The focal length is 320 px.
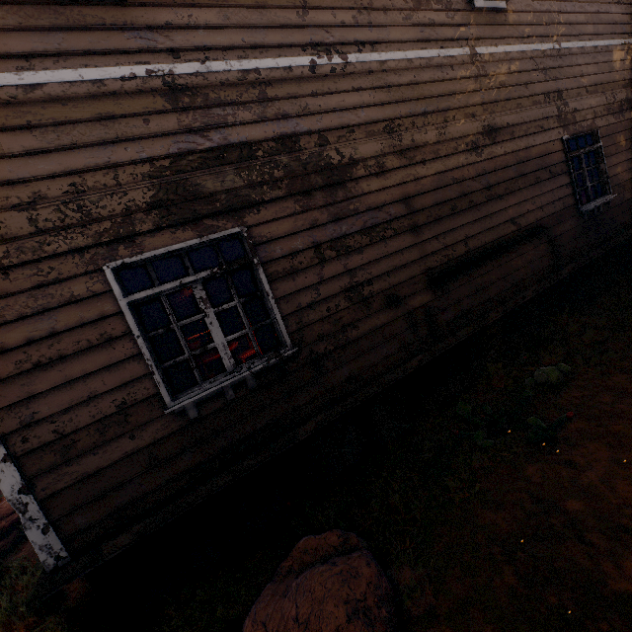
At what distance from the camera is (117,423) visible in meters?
2.95

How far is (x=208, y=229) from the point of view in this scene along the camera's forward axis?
332 cm

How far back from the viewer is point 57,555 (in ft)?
8.95

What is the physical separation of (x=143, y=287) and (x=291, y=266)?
1218 centimetres

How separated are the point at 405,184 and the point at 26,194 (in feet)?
13.8

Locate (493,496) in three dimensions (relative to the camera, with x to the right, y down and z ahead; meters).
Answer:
(1.73, 1.76, 3.08)

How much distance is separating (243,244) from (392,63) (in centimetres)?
340

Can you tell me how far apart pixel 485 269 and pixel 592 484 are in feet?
10.7

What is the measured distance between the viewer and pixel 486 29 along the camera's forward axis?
524 cm

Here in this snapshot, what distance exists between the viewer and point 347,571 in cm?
252

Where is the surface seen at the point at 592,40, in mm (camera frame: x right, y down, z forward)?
(5800, -5779, 6641)

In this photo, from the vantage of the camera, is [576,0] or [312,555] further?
[576,0]

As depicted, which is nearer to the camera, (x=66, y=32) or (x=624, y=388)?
(x=66, y=32)

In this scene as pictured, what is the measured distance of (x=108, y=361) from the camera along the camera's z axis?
2.92 meters

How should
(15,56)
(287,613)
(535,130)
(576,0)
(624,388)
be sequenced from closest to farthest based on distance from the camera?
(287,613), (15,56), (624,388), (535,130), (576,0)

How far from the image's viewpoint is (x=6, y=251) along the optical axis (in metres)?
2.63

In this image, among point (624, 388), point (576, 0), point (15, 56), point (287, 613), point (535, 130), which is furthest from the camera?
point (576, 0)

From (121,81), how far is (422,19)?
14.2ft

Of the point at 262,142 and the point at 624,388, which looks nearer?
the point at 262,142

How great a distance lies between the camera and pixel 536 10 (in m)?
5.82

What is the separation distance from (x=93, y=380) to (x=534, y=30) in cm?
890

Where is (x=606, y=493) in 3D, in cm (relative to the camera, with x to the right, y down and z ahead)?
(250, 152, 272)

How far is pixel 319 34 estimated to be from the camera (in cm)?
391
